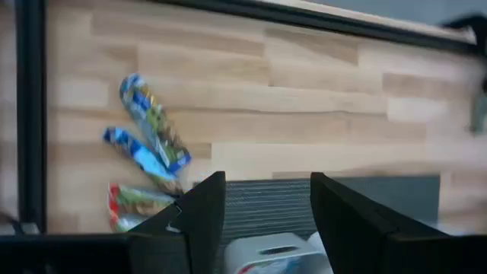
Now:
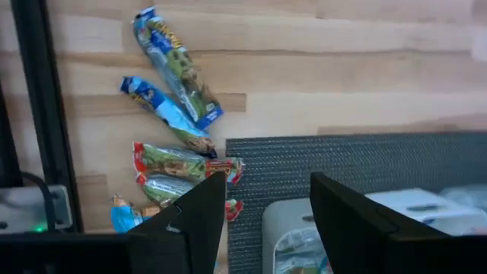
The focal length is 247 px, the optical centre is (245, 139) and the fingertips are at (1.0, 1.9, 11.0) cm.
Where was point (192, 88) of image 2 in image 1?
[165, 138]
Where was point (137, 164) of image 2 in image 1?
[111, 203]
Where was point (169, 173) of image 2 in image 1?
[140, 212]
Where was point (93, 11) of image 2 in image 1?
[86, 75]
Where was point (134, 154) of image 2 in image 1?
[109, 194]
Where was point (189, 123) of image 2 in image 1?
[162, 168]
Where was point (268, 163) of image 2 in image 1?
[230, 203]
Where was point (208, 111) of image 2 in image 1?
[178, 158]
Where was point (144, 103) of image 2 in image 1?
[123, 150]
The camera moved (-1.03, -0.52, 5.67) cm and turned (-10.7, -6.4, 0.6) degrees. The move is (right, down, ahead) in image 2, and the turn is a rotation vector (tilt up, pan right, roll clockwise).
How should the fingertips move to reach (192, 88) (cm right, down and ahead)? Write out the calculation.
In image 1: (165, 138)
Lens distortion: small
Without the rotation = (165, 138) rotated by (10.7, 6.4, -0.6) degrees = (193, 93)
Disparity in y = 93 − 88 = 5 px, too small to triangulate
Depth by eye ≈ 26.6 cm
Right of the camera = (x − centre x) × depth / focal length = (192 − 245) × 26.6 / 247 = -5.7 cm
Down from the camera = (y − centre y) × depth / focal length = (88 − 139) × 26.6 / 247 = -5.5 cm
From the fingertips = (right, down, depth) − fingertips = (-5.7, -5.5, 26.6) − (1.0, 1.9, 11.0) = (-6.7, -7.4, 15.6) cm
If I closed now, would that point be between the fingertips? no
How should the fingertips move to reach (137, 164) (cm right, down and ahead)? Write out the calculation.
In image 1: (111, 203)
Lens distortion: small
Without the rotation = (111, 203) rotated by (10.7, 6.4, -0.6) degrees = (148, 155)
Disparity in x = 148 − 137 = 11 px
Pixels from centre = 148 − 245 = -97 px
Depth = (focal length × move right − pixels from centre × move ahead) / disparity = (247 × (-1.03) − (-97) × 5.67) / 11 = (-254.41 − (-549.99)) / 11 = 295.58 / 11 = 26.9 cm
Right of the camera ≈ -11.9 cm
Down from the camera ≈ 2.6 cm
From the fingertips = (right, down, depth) − fingertips = (-11.9, 2.6, 26.9) − (1.0, 1.9, 11.0) = (-12.9, 0.7, 15.9) cm
If I closed now, would that point be between the fingertips? no
